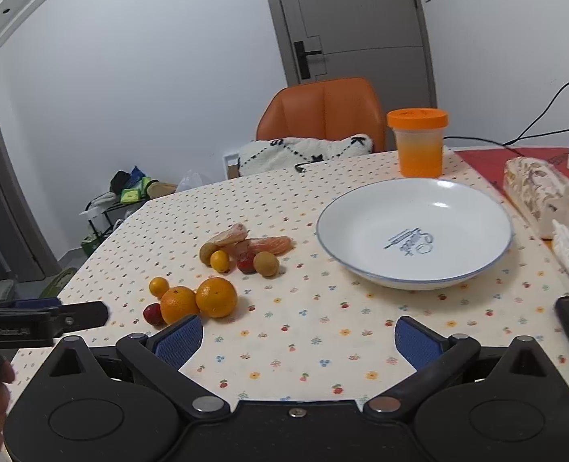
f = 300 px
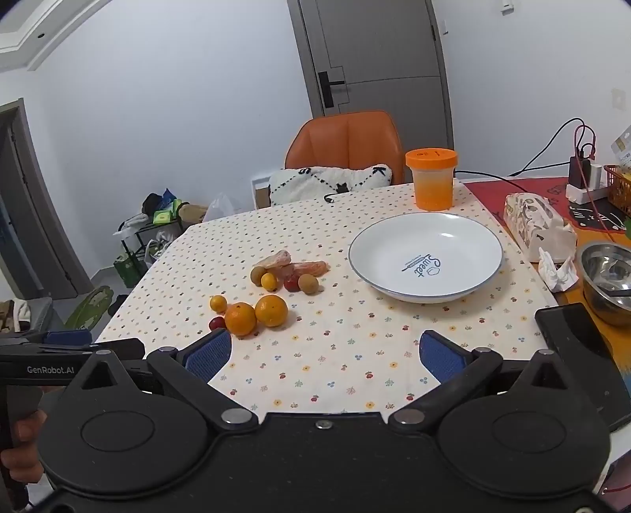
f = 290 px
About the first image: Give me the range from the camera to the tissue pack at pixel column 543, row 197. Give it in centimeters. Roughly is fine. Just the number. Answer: 24
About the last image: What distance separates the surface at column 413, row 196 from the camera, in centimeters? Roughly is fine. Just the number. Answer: 61
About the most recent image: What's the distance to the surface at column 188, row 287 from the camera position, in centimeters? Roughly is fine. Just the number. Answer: 48
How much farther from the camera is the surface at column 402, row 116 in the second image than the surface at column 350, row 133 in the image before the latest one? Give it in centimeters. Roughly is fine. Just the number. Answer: 70
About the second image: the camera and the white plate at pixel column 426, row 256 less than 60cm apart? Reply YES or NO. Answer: YES
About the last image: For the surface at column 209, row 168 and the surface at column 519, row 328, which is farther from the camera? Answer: surface at column 209, row 168
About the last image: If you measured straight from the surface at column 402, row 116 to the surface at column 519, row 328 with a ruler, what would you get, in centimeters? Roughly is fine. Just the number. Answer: 174
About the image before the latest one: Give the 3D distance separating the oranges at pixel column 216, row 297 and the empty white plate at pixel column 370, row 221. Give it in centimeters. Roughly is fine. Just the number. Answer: 20
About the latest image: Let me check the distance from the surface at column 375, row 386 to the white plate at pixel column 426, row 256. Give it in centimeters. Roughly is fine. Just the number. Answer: 22
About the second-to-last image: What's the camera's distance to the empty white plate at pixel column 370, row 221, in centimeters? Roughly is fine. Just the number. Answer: 35
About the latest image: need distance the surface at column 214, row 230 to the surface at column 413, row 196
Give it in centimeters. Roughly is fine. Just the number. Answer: 47
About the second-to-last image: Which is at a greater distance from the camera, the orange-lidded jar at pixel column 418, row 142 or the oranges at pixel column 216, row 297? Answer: orange-lidded jar
